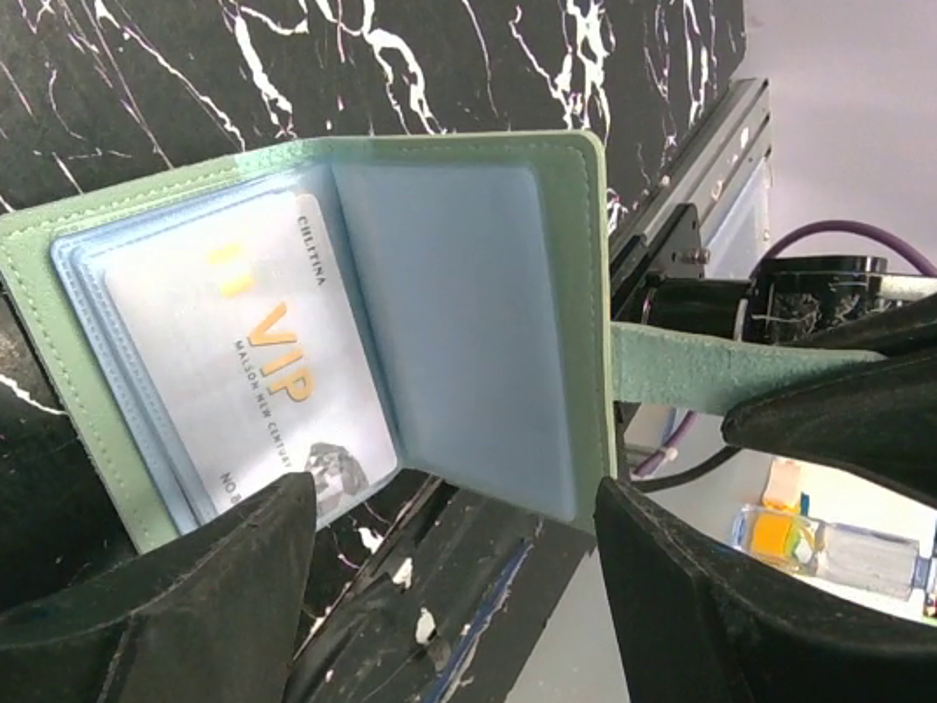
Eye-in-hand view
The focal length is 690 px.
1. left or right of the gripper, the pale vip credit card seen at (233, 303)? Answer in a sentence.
With the gripper as reference, the pale vip credit card sits to the left.
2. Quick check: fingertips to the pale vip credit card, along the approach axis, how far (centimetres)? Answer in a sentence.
Ignoring sideways offset, the pale vip credit card is ahead of the fingertips along the tool axis by 4.5 cm.
